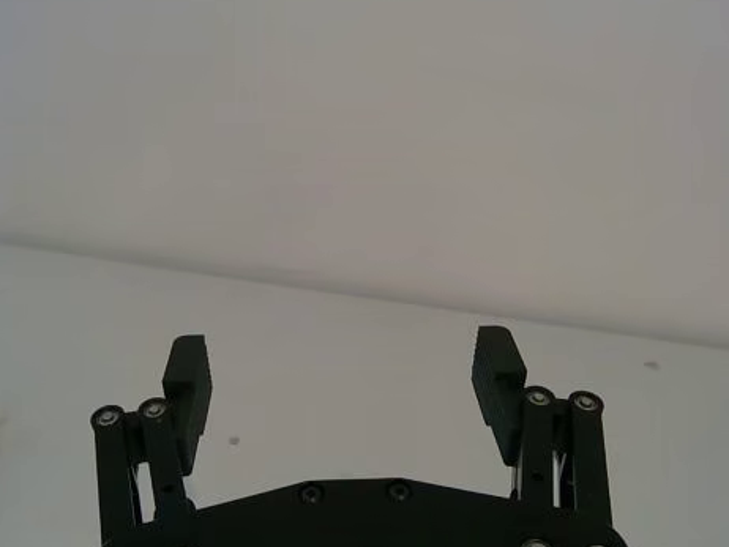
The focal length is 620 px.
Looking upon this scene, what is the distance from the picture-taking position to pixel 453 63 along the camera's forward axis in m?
0.421

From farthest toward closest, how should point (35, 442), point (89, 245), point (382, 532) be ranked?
point (89, 245), point (35, 442), point (382, 532)

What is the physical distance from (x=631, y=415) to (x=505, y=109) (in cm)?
21.8

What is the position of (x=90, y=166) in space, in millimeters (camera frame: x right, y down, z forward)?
(-236, -92, 517)

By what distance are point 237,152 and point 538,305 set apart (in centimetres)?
26.7

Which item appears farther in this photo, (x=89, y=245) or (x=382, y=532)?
(x=89, y=245)

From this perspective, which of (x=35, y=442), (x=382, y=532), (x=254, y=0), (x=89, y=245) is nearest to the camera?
(x=382, y=532)

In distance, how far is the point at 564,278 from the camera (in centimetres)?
48.7

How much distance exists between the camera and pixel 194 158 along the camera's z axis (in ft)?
1.621

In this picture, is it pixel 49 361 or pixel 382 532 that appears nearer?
pixel 382 532

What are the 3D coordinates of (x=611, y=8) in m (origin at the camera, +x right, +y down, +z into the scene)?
(0.151, -0.163, 0.393)

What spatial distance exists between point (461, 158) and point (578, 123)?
0.080m

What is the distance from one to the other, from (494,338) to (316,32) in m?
0.320

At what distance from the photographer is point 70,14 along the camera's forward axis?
1.487 feet

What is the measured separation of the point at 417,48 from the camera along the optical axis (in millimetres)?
420

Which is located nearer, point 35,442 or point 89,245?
point 35,442

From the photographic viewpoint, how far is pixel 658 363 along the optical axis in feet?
1.502

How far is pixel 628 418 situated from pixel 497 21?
0.880ft

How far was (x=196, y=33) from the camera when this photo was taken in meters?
0.442

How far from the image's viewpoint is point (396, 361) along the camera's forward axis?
0.438m

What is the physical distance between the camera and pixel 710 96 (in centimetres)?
40.7

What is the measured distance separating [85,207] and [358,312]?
266mm

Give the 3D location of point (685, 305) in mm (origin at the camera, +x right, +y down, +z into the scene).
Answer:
(240, 24, 481)
